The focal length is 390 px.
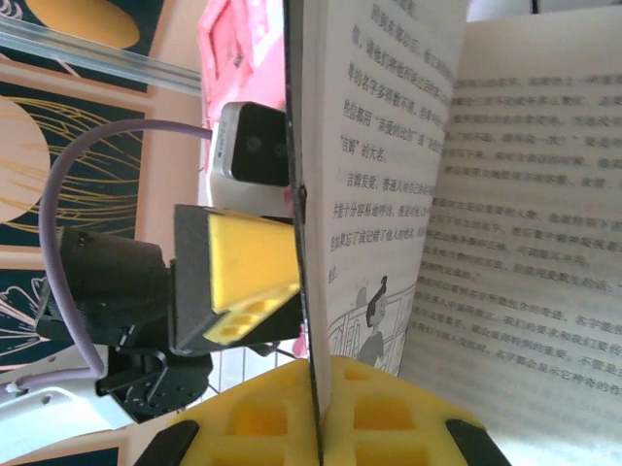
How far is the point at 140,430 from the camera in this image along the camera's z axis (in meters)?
0.79

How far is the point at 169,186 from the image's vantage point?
84.2 centimetres

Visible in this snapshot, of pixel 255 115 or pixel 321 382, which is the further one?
pixel 255 115

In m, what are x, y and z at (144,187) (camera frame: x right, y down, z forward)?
(-0.357, -0.106, 0.820)

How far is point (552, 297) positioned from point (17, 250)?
2.788 feet

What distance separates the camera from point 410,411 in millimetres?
66

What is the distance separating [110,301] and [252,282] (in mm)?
143

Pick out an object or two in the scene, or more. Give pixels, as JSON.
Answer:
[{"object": "printed pages", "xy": [390, 175]}]

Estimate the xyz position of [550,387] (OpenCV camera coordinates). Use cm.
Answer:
(9.6, 6.0, 15.1)

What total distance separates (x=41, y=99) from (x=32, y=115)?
1.40 inches

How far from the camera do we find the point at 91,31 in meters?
0.73

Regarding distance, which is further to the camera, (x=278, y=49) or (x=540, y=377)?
(x=278, y=49)

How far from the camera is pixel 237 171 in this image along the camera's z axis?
206 millimetres

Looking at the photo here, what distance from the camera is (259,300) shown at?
132 mm

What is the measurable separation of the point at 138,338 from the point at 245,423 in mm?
225

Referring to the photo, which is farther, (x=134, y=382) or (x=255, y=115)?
(x=134, y=382)

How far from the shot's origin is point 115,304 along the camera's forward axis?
229 mm

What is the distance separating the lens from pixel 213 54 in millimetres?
506
